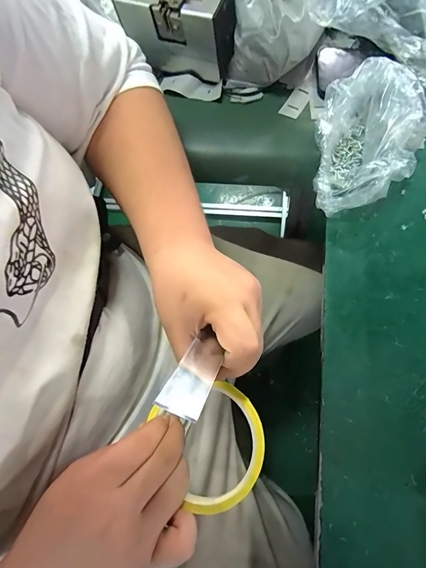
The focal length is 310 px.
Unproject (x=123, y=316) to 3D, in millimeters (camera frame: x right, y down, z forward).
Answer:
(-82, 32, 305)

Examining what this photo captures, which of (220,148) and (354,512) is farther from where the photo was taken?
(220,148)

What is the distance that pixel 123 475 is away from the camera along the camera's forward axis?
20.2cm

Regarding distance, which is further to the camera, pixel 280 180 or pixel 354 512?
pixel 280 180

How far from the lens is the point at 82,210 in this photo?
268 mm

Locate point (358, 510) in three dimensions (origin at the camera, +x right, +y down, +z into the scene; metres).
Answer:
(0.124, 0.192, 0.239)

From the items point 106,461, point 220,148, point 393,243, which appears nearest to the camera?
point 106,461

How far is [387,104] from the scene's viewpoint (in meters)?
0.319

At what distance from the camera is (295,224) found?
0.537 m

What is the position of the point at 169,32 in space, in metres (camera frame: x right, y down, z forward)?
(-0.047, -0.297, 0.384)

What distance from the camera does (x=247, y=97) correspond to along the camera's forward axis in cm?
39.6

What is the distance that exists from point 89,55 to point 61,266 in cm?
17.8

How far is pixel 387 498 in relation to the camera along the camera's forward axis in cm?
23.9

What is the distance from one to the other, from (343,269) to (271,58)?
265mm

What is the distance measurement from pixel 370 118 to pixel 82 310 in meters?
0.353

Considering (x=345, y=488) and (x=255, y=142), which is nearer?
(x=345, y=488)

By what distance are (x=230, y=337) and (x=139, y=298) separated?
151mm

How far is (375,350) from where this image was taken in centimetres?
28.2

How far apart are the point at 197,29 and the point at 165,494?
1.497 ft

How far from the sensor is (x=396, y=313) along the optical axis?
29.0cm

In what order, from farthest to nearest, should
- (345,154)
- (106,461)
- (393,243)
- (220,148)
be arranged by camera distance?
(220,148) → (345,154) → (393,243) → (106,461)

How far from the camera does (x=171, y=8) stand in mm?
365

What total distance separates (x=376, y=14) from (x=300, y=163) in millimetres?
186
